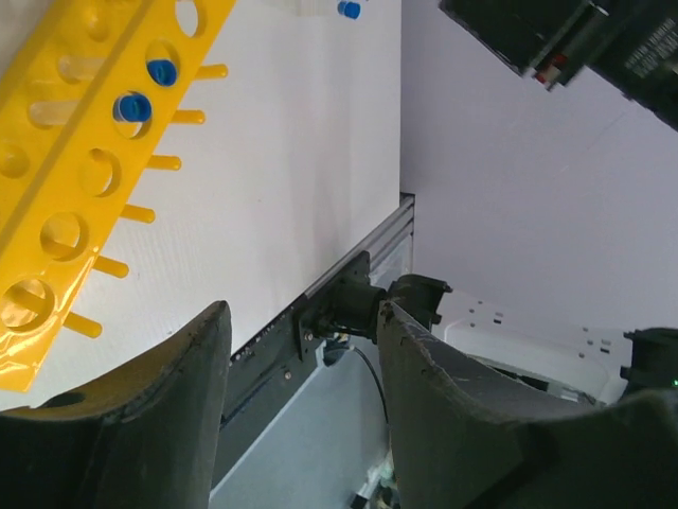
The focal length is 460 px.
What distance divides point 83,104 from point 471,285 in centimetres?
78.9

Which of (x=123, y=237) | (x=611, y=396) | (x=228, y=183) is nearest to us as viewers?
(x=123, y=237)

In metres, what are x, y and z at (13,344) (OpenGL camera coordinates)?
(-0.132, -0.036, -0.175)

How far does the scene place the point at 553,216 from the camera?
0.755 meters

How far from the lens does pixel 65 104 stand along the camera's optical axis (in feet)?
0.744

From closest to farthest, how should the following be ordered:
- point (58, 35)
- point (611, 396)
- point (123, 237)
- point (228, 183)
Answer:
point (58, 35), point (123, 237), point (228, 183), point (611, 396)

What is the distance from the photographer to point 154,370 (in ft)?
0.282

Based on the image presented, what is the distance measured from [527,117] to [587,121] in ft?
0.266

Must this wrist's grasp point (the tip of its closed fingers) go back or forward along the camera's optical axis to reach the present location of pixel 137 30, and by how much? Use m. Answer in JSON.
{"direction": "forward", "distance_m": 0.052}

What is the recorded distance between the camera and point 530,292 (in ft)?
2.721

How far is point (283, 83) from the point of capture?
450 millimetres

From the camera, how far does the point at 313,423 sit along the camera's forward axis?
641 mm

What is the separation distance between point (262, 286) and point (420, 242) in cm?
47.9

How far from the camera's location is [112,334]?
0.320 m

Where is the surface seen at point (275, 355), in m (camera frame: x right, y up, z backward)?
(-0.074, -0.117, -0.521)

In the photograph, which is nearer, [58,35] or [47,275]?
[47,275]

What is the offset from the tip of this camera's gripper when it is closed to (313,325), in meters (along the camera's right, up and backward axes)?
(-0.022, -0.070, -0.423)

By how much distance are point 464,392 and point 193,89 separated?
13.37 inches

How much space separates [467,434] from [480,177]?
0.766 m

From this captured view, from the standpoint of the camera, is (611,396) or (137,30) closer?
(137,30)

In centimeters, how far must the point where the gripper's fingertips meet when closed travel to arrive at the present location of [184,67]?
15.3

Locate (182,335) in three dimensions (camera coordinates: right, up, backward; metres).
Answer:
(-0.038, -0.020, -0.109)

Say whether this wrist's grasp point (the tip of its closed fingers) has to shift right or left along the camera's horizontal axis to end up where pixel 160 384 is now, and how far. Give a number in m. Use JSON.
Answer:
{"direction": "left", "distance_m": 0.020}

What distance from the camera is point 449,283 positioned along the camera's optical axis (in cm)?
89.8

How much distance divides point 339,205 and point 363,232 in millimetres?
99

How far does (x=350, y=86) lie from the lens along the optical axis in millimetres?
572

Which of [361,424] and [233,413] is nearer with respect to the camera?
[233,413]
